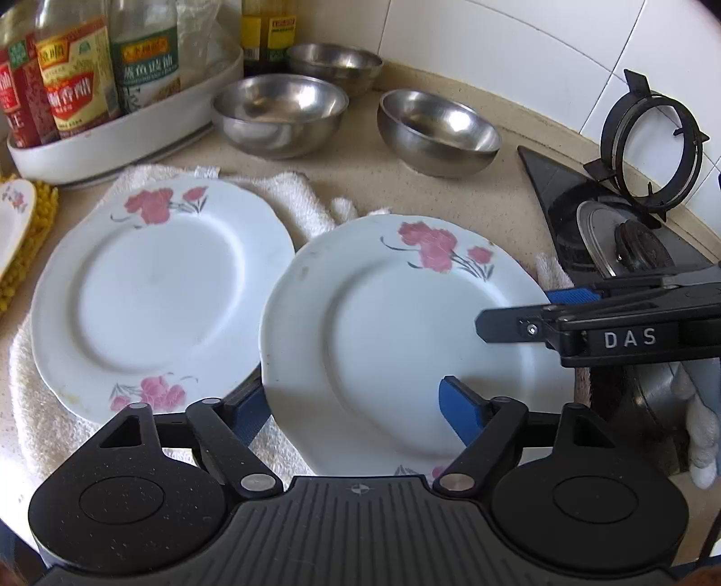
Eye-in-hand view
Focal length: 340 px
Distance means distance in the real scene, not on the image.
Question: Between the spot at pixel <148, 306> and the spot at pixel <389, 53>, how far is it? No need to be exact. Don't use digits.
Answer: forty-one centimetres

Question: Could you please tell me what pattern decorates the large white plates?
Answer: Pink flowers with small leaves

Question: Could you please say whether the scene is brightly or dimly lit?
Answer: Brightly lit

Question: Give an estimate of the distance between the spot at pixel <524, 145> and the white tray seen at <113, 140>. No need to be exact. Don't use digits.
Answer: forty-seven centimetres

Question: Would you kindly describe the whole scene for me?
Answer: A kitchen counter holds large white plates with floral decoration resting on a light towel, with three metal bowls behind them. Bottles stand in a white tray at the upper left, and part of a black stovetop is at the right. Black gripper parts fill the bottom of the view, and another black robotic gripper reaches in from the right.

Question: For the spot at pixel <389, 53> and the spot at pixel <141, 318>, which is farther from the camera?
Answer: the spot at pixel <389, 53>

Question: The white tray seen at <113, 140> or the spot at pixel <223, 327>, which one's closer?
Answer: the spot at pixel <223, 327>

